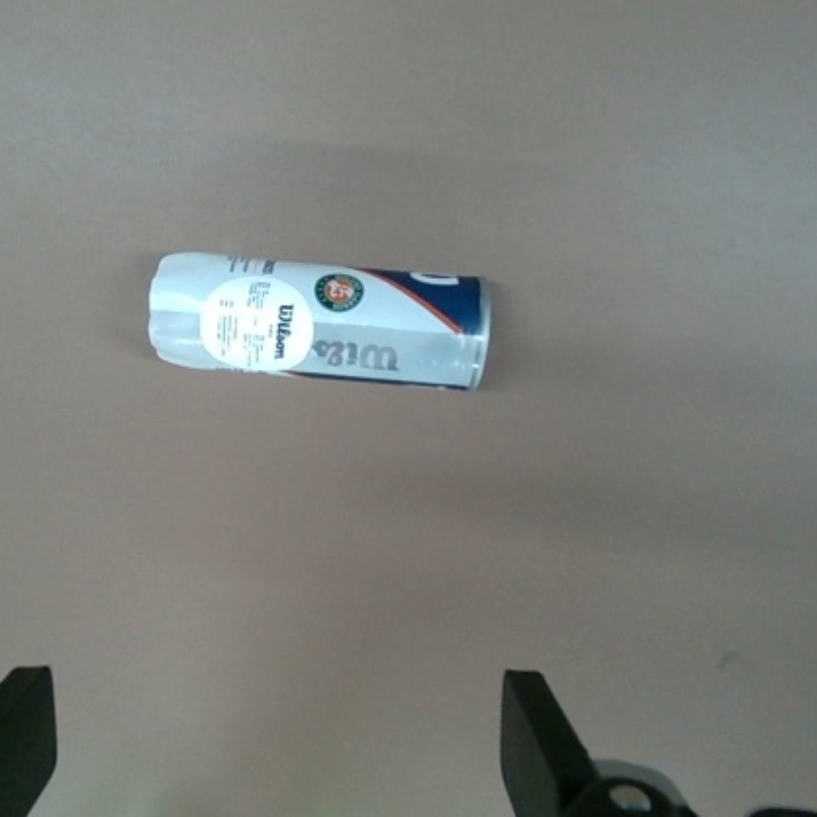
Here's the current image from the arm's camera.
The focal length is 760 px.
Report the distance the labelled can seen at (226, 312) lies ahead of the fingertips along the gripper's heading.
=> 12.4 in
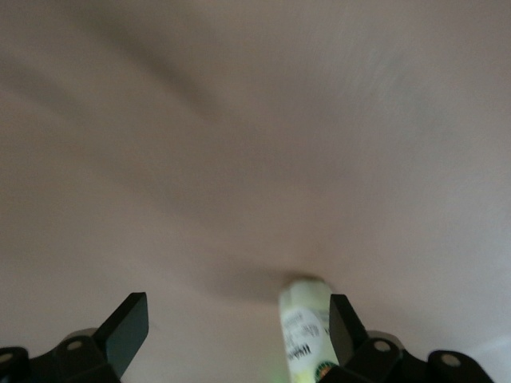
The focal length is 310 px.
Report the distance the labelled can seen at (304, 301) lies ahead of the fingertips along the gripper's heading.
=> 7.9 in
